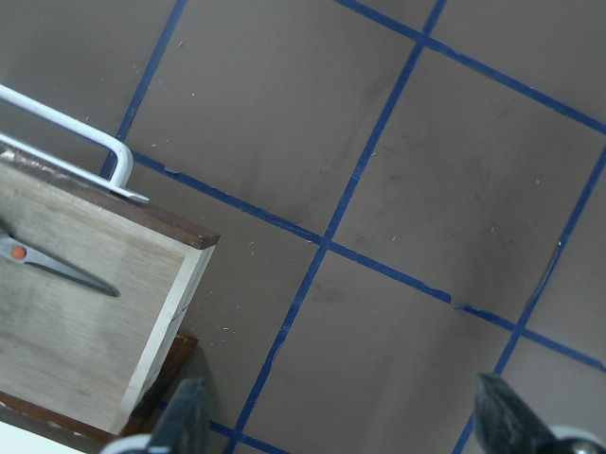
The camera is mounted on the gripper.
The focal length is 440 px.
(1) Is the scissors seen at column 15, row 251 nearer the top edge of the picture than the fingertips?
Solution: Yes.
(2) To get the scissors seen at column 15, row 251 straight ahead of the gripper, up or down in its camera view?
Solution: Shift up, then it points at the scissors seen at column 15, row 251.
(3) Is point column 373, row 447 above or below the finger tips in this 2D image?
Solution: In the 2D image, point column 373, row 447 is below the finger tips.
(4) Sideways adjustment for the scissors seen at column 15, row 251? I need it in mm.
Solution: For the scissors seen at column 15, row 251: 238 millimetres to the left.
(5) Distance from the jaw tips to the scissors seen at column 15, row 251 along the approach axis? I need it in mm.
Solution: About 179 millimetres, forward only.
